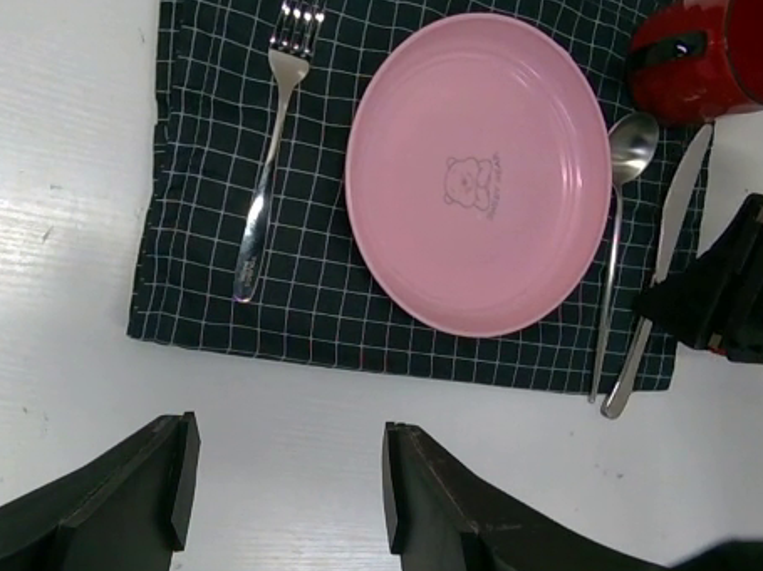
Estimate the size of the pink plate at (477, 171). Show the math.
Actual size ≈ 19.8 cm
Edges: (477, 14), (477, 335)
Apparent size = 335 − 14 = 321 px
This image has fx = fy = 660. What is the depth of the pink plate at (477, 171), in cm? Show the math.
Depth = focal length × actual size / apparent size = 660 × 19.8 / 321 = 40.7 cm
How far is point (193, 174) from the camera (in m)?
0.370
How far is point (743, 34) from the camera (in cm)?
44.1
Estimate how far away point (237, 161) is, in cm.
37.7
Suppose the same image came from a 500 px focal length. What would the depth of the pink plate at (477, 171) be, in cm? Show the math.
Depth = focal length × actual size / apparent size = 500 × 19.8 / 321 = 30.8 cm
